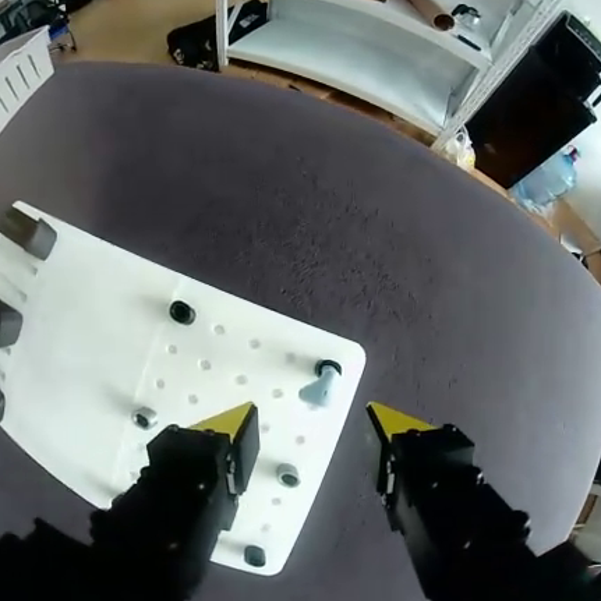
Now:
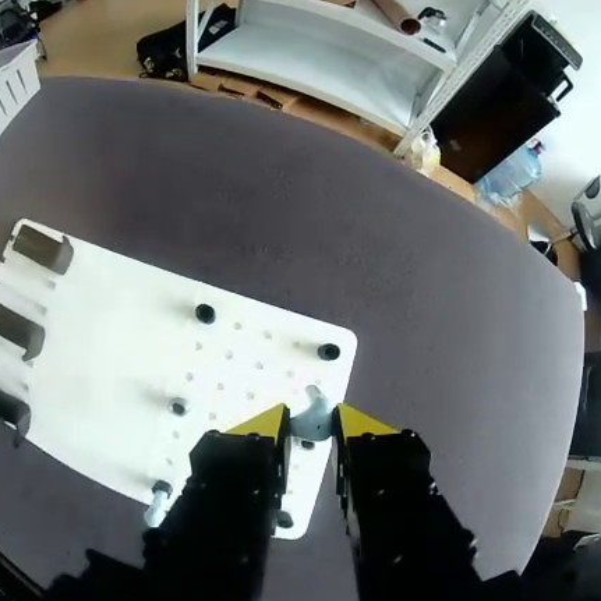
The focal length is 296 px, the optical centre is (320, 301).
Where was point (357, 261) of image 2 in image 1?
[373, 260]
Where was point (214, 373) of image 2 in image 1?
[187, 383]
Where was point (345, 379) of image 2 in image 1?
[346, 404]
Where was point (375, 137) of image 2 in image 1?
[408, 133]
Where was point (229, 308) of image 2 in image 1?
[212, 309]
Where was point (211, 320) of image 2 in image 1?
[188, 320]
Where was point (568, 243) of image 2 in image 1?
[600, 256]
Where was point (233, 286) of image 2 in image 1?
[222, 283]
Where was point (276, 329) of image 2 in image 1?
[267, 338]
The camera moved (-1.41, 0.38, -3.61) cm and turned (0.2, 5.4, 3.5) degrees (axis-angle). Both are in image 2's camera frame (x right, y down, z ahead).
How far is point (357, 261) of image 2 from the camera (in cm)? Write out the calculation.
Match in image 1: (373, 260)
Lens distortion: small
With the camera's turn undone = (373, 260) rotated by (-0.2, -5.4, -3.5) degrees = (342, 259)
Parallax in x = 342 − 357 = -15 px
Pixels from centre = 342 − 320 = 22 px
Depth = (focal length × move right − pixels from centre × move ahead) / parallax = (296 × (-1.41) − 22 × (-3.61)) / (-15) = (-417.36 − (-79.42)) / (-15) = -337.94 / (-15) = 22.5 cm
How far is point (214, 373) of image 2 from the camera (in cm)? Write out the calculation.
Match in image 1: (187, 383)
Lens distortion: too large to triangulate
Estimated depth ≈ 16.9 cm
